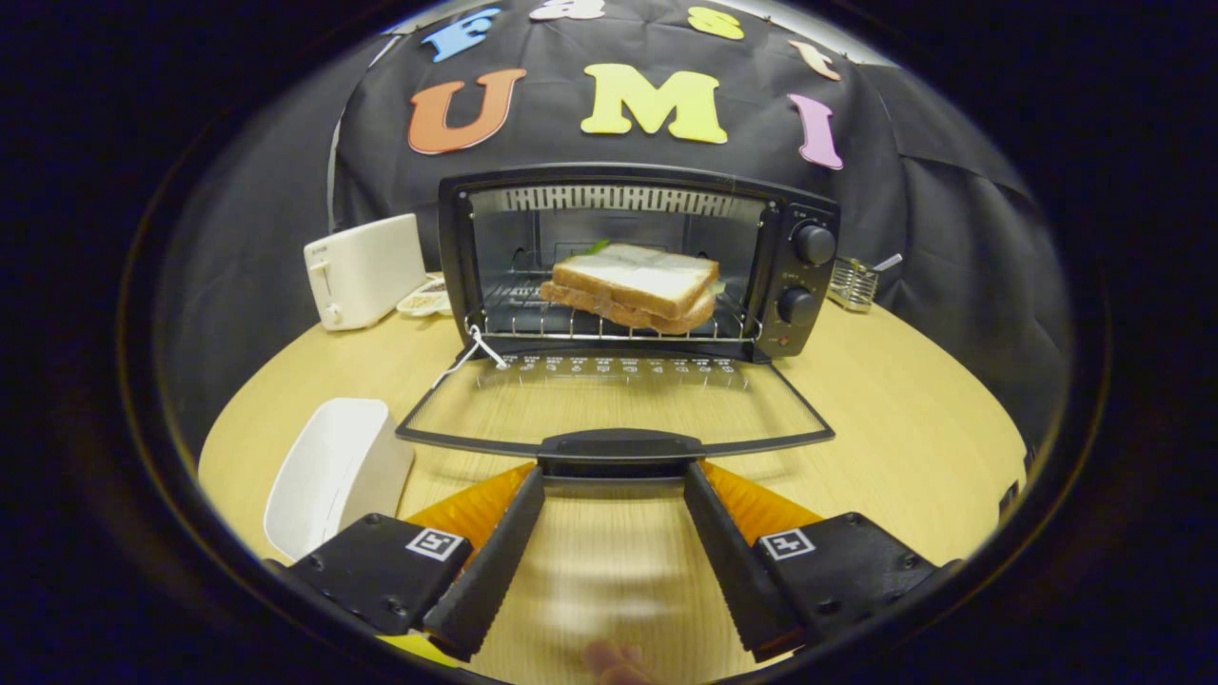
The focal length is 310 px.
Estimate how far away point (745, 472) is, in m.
0.176
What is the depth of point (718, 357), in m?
0.287
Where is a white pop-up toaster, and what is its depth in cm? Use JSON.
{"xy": [365, 260], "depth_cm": 30.0}
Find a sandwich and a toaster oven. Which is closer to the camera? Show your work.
Sandwich: at (636, 283), depth ≈ 20.9 cm
Toaster oven: at (606, 398), depth ≈ 24.7 cm
Compare the depths: 20.9 < 24.7
Closer to the camera: sandwich
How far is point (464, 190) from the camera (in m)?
0.183
